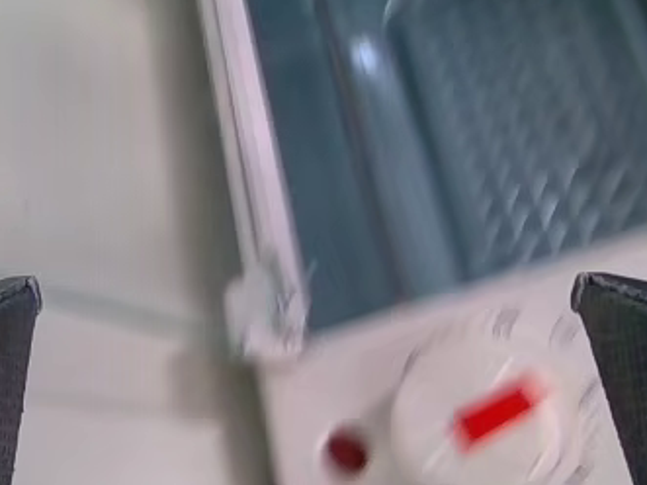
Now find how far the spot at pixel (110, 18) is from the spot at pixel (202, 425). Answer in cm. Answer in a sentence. The distance from the spot at pixel (202, 425) to the spot at pixel (110, 18) is 16.1 cm.
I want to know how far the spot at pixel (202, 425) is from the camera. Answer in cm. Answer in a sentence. The depth of the spot at pixel (202, 425) is 24.0 cm.
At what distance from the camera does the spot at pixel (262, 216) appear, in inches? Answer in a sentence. The camera is separated from the spot at pixel (262, 216) by 9.0 in.
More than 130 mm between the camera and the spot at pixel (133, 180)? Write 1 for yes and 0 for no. 1
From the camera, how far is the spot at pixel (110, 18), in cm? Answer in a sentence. Looking through the camera, the spot at pixel (110, 18) is about 29.3 cm away.
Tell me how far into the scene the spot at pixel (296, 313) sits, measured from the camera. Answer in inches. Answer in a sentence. The range from the camera to the spot at pixel (296, 313) is 8.7 in.
